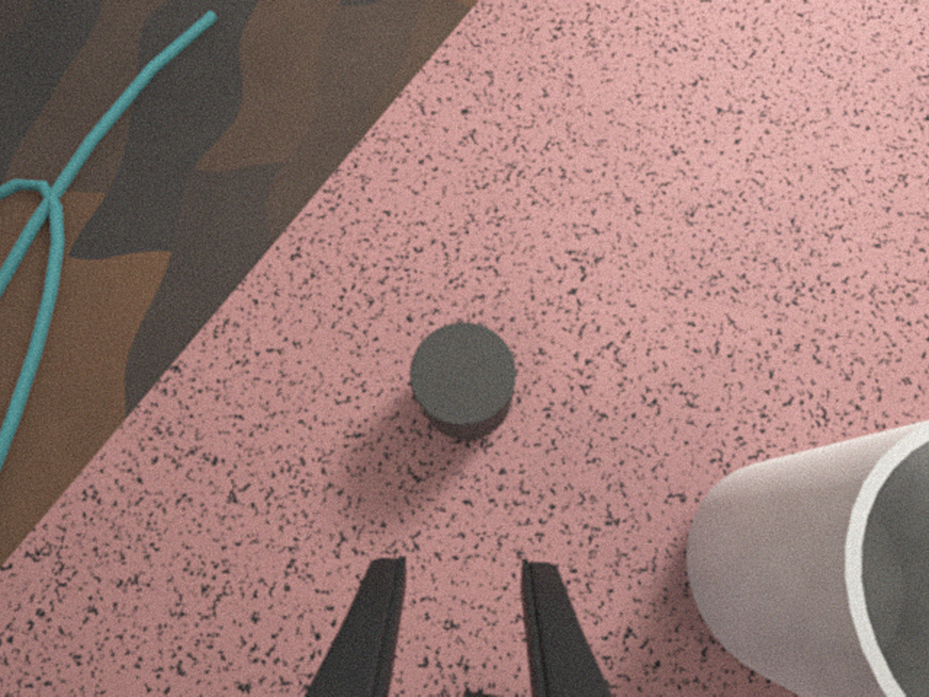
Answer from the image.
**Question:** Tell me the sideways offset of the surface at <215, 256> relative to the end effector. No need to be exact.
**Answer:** 11 cm to the left

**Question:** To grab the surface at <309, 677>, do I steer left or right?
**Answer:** Left

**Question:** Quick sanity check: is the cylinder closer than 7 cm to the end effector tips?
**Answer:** No

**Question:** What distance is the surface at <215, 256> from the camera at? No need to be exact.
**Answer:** About 25 cm

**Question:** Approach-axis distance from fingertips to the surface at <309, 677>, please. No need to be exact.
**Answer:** About 7 cm

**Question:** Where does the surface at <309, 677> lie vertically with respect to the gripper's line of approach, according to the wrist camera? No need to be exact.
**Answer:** 10 cm down

